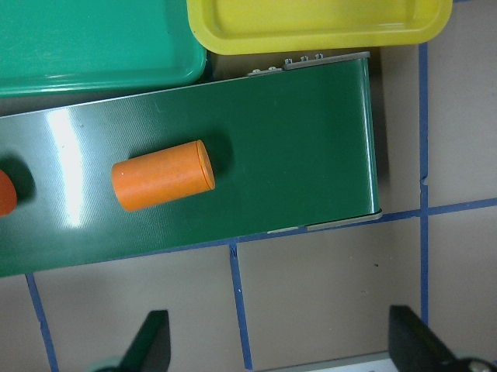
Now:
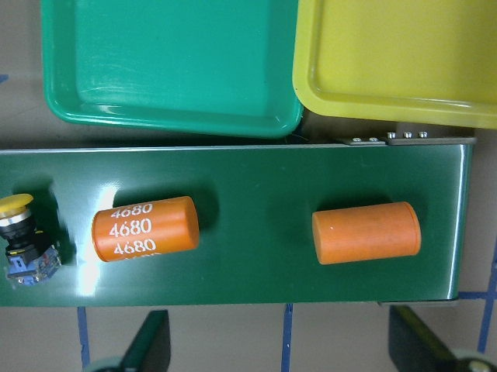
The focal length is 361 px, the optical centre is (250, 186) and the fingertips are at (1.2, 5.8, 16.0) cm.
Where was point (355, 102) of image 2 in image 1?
[255, 37]
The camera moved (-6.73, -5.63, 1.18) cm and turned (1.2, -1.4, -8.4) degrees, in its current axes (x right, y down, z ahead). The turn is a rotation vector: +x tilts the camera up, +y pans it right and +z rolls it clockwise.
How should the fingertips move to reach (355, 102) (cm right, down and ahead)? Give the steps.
Match in image 1: (255, 37)
Lens distortion: small
Corrected for the turn = (255, 37) rotated by (-1.2, 1.4, 8.4) degrees = (285, 49)
Disparity in x = 285 − 355 = -70 px
Pixels from centre = 285 − 250 = 35 px
Depth = (focal length × move right − pixels from centre × move ahead) / disparity = (361 × (-6.73) − 35 × 1.18) / (-70) = (-2429.53 − 41.3) / (-70) = -2470.83 / (-70) = 35.3 cm
Right of the camera = (x − centre x) × depth / focal length = (355 − 250) × 35.3 / 361 = 10.3 cm
Down from the camera = (y − centre y) × depth / focal length = (102 − 186) × 35.3 / 361 = -8.2 cm
From the fingertips = (right, down, depth) − fingertips = (10.3, -8.2, 35.3) − (1.2, 5.8, 16.0) = (9.1, -14.0, 19.3) cm
Between the fingers? no
